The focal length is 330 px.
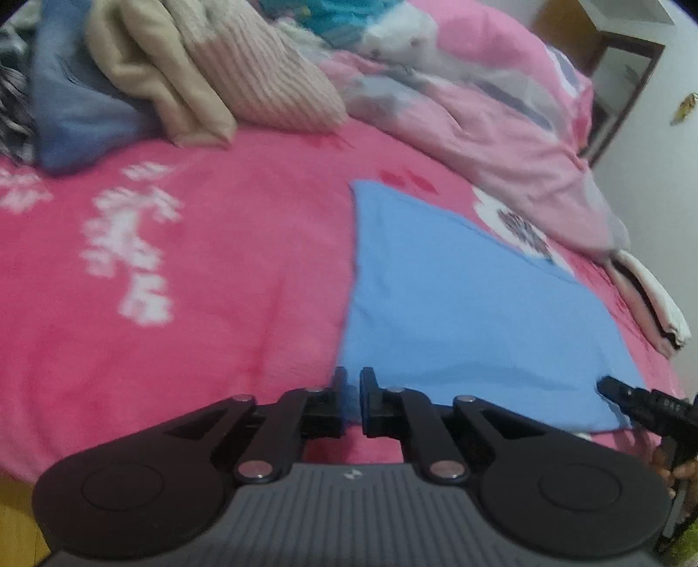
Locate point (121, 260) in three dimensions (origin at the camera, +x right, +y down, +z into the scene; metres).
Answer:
(-0.138, -0.022, 0.158)

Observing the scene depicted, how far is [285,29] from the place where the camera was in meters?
0.56

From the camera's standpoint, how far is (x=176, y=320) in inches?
6.11

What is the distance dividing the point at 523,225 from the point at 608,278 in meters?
0.39

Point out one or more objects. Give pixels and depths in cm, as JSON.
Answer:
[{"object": "blue cloth", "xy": [458, 305], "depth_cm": 26.7}, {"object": "bed", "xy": [174, 283], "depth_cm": 16.9}]

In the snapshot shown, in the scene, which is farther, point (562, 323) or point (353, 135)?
point (353, 135)

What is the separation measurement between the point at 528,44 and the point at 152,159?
34.34 inches

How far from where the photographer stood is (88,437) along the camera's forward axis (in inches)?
3.74

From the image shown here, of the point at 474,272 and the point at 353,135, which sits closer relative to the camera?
the point at 474,272

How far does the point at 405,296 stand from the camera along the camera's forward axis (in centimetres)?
24.3

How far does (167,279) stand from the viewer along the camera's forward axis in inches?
6.59

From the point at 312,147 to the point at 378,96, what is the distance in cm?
27.1

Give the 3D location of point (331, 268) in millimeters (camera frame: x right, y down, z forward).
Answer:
(-15, -21, 238)

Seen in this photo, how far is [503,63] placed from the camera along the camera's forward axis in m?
0.58

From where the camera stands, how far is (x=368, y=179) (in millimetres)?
397

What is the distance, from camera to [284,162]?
337mm

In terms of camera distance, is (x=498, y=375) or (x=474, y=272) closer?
(x=498, y=375)

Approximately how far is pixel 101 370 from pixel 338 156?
1.272 ft
